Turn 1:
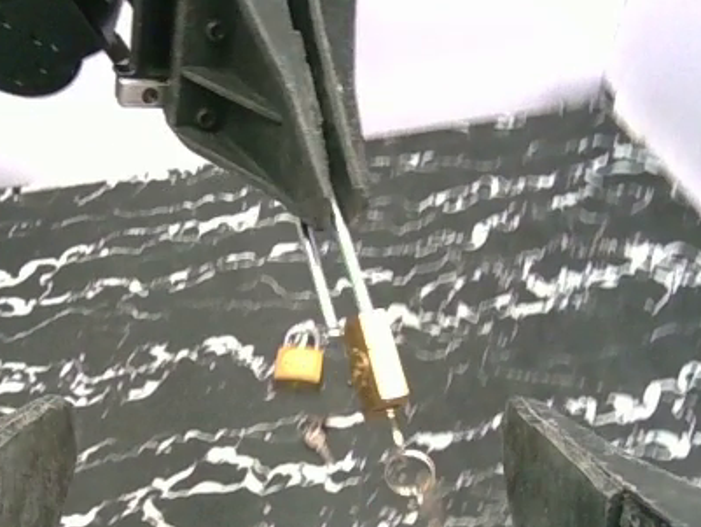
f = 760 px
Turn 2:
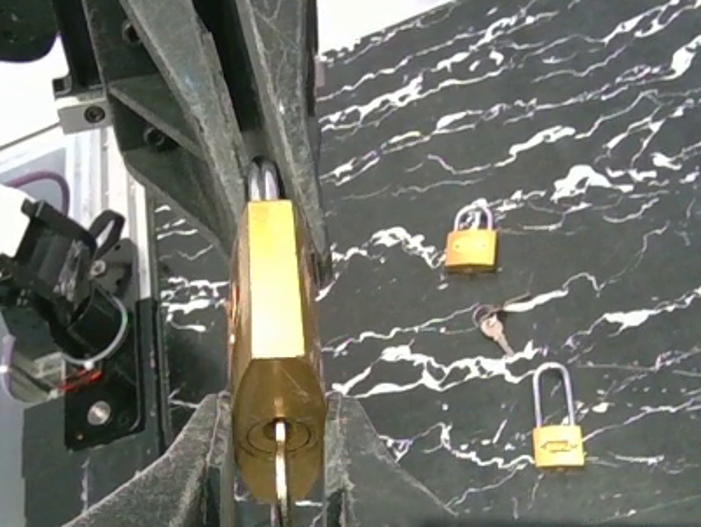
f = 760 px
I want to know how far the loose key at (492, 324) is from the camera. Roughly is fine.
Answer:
545 mm
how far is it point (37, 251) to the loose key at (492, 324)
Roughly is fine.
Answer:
329 mm
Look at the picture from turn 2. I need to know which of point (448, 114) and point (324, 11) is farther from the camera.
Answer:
point (324, 11)
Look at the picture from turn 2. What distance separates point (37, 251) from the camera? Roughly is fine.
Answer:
534 mm
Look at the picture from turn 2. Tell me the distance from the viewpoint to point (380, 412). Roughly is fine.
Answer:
533 mm
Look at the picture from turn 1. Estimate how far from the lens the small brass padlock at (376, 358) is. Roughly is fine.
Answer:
206 mm
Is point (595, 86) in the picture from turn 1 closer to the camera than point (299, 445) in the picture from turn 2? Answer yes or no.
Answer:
no
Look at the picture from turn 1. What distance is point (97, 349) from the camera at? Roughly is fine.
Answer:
623 mm
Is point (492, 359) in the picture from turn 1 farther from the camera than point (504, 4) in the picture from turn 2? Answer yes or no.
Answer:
no
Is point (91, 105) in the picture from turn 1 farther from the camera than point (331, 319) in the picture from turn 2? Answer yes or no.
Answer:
yes
